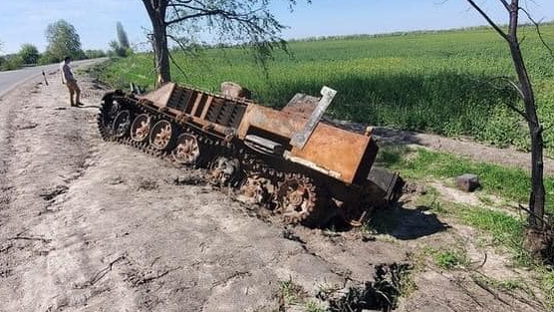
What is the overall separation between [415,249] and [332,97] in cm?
237

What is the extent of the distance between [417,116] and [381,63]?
53.5 feet

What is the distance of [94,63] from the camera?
4742 centimetres

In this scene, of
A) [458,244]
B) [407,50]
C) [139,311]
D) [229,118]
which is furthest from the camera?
[407,50]

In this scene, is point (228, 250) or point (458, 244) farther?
point (458, 244)

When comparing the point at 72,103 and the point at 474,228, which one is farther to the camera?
the point at 72,103

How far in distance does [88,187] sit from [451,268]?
539 cm

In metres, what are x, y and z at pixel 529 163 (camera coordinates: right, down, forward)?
(5.57, 0.17, 9.83)

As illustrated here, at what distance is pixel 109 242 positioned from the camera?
5.07m

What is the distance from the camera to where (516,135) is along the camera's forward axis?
1143cm

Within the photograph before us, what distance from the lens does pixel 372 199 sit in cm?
644

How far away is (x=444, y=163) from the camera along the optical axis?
991 centimetres

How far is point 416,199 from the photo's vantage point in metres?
8.00

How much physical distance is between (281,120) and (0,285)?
14.1 ft

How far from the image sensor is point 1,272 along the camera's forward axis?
441 centimetres

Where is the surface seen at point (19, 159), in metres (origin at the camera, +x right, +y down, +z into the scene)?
(-4.98, 0.08, 8.10)

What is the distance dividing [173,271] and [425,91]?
13247 millimetres

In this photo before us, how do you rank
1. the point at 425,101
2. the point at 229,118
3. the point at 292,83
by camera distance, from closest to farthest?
the point at 229,118, the point at 425,101, the point at 292,83

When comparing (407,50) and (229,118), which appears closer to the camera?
(229,118)

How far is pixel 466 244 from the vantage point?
243 inches

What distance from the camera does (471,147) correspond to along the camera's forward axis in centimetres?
1138

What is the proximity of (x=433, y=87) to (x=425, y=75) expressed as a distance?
3822mm

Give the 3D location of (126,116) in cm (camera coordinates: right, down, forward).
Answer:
(-339, -89, 950)
